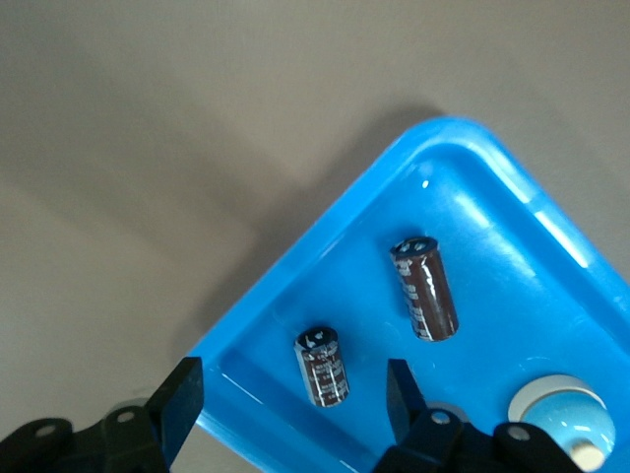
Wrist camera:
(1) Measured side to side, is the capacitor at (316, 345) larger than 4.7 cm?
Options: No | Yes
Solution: No
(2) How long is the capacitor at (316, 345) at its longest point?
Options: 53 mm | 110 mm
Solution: 53 mm
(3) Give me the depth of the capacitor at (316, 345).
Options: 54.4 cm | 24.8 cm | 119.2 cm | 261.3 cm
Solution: 24.8 cm
